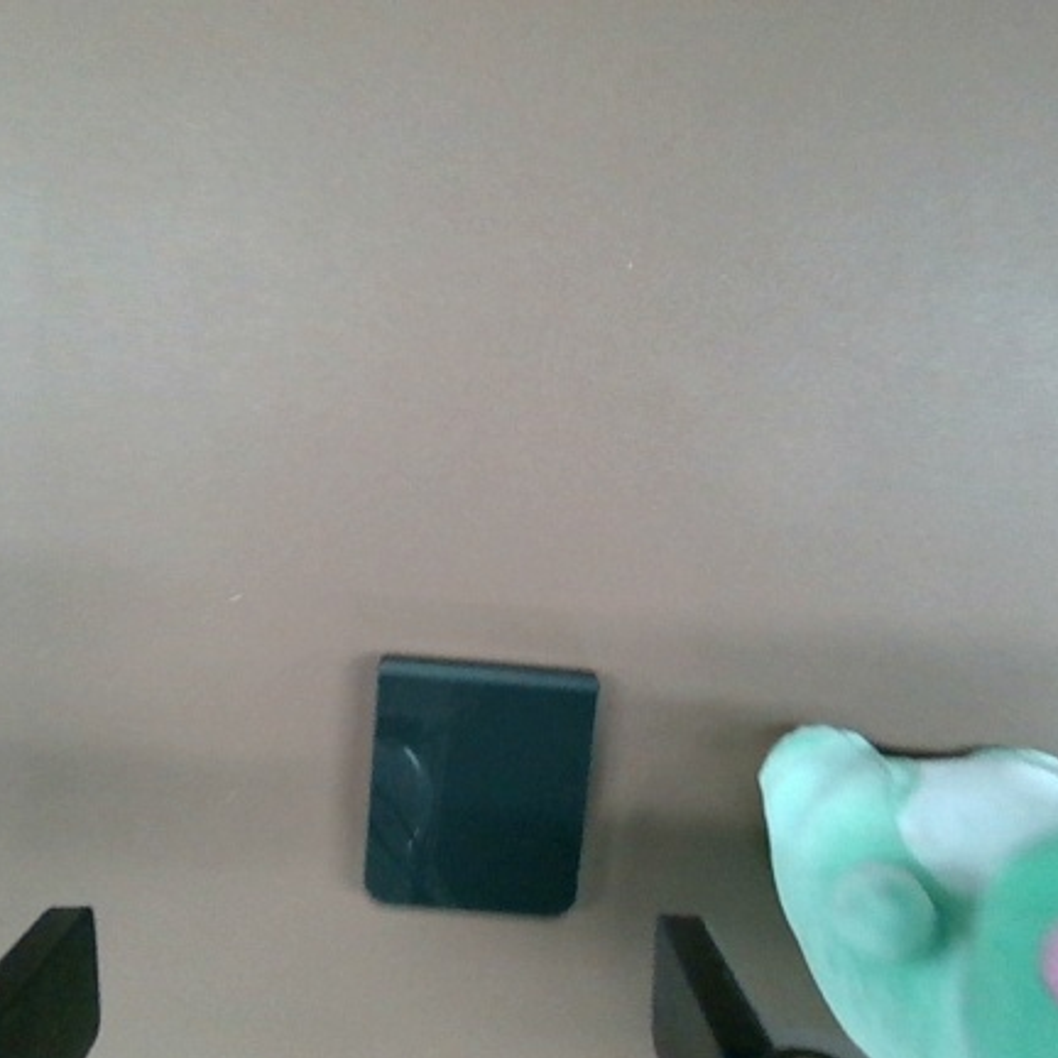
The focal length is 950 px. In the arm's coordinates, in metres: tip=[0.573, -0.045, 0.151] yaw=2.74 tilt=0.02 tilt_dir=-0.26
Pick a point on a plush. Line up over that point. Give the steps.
Plush: pixel (1005, 917)
Going straight down, the gripper lands at: (419, 718)
Gap right in the image ≈ 0.128 m
Gap up in the image ≈ -0.014 m
Image right, in the arm's axes = (cos(yaw), sin(yaw)) = (cos(2.74), sin(2.74)) = (-0.920, 0.391)
Image up, in the arm's axes = (-sin(yaw), cos(yaw)) = (-0.391, -0.920)
Move = gap right * image right + gap up * image up = 0.128 * (-0.920, 0.391) + (-0.014) * (-0.391, -0.920) = (-0.112, 0.063) m
Target = tip + move = (0.573, -0.045) + (-0.112, 0.063) = (0.461, 0.018) m
Distance to move = sqrt((-0.112)^2 + 0.063^2) = 0.129 m
Already lined up (within 0.02 m)? 0.129 >= 0.02, so no
